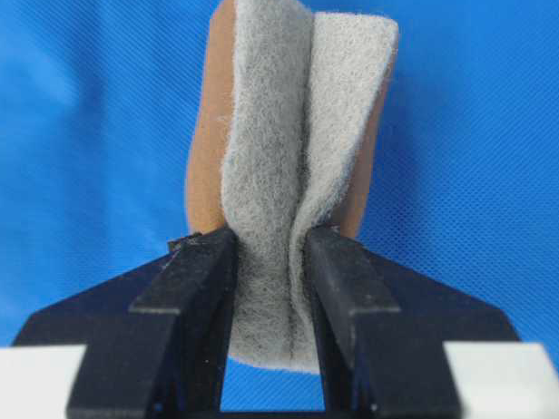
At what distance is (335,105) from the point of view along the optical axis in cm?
15.8

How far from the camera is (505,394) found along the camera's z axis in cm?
6.7

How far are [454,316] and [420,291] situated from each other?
1.1 centimetres

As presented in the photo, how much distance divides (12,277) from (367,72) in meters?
0.141

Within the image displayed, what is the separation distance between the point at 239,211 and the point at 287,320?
0.034m

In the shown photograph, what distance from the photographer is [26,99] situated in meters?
0.211

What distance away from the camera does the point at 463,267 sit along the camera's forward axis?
0.637 feet

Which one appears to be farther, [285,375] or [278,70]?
[285,375]

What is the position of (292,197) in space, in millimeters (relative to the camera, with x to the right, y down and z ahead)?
(3, -3, 156)

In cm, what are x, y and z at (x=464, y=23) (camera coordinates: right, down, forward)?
(6.3, -6.3, 20.1)

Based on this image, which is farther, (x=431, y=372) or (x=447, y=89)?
(x=447, y=89)

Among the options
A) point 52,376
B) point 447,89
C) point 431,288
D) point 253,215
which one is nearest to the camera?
point 52,376

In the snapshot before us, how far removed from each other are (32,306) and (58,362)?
0.146 m

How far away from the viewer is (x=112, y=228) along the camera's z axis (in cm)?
20.6

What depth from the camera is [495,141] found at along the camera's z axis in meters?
0.197

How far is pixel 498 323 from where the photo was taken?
80 millimetres

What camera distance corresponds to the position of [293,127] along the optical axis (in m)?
0.158

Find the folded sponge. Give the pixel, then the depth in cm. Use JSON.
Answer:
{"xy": [296, 136], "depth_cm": 15.8}
